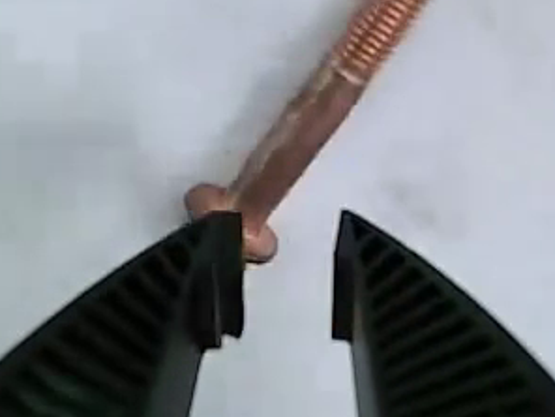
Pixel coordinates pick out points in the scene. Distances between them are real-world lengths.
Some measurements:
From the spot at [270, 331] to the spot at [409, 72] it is 6.9 centimeters.
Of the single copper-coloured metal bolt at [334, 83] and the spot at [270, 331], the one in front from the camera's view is the single copper-coloured metal bolt at [334, 83].
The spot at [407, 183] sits 17.6 centimeters from the camera.
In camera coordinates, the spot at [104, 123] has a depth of 16.6 centimeters.
